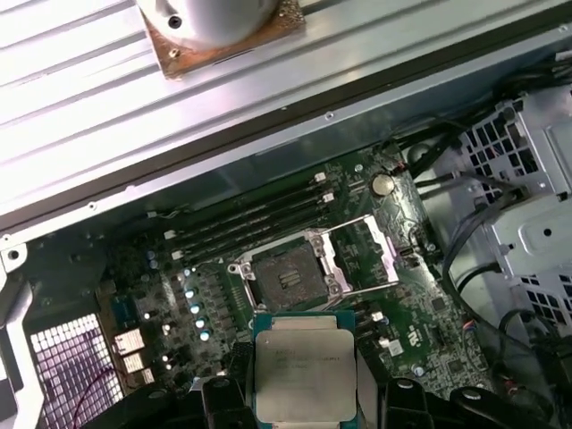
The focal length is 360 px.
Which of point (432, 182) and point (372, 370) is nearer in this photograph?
point (372, 370)

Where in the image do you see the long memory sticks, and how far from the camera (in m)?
[251,222], 0.336 m

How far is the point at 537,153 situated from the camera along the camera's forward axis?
25.9 centimetres

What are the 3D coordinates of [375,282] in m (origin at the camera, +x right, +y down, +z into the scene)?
(0.086, 0.061, 0.332)

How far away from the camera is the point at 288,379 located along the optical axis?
0.149 metres

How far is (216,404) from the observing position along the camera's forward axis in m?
0.097

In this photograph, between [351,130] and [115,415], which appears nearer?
[115,415]

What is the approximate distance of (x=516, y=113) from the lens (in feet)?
0.865

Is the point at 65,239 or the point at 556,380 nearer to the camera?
the point at 65,239

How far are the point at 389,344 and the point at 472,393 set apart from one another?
215mm

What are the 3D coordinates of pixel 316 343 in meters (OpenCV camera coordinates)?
(0.014, 0.054, 0.151)

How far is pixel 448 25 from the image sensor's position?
365 millimetres

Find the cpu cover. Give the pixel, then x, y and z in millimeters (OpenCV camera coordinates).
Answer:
(391, 256), at (100, 36, 333)

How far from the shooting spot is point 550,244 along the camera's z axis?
251mm

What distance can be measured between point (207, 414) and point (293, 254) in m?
0.239

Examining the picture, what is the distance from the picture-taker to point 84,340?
28.0 centimetres

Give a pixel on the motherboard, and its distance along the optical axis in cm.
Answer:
(419, 336), 32.8 cm

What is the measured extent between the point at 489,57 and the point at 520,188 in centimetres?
13.6

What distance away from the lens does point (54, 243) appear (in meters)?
0.229

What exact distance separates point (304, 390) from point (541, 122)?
10.07 inches
